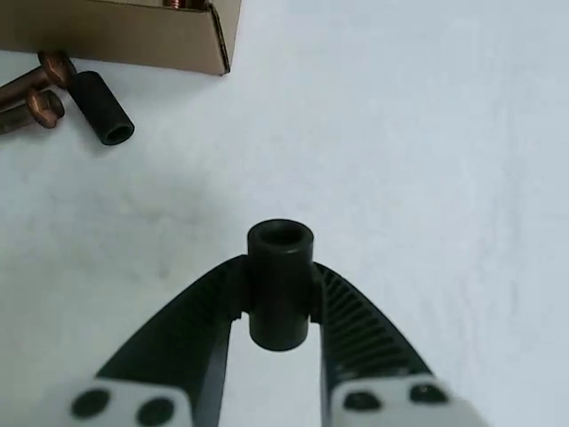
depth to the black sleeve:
4.8 inches
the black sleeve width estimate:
0.8 inches
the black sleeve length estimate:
1.7 inches
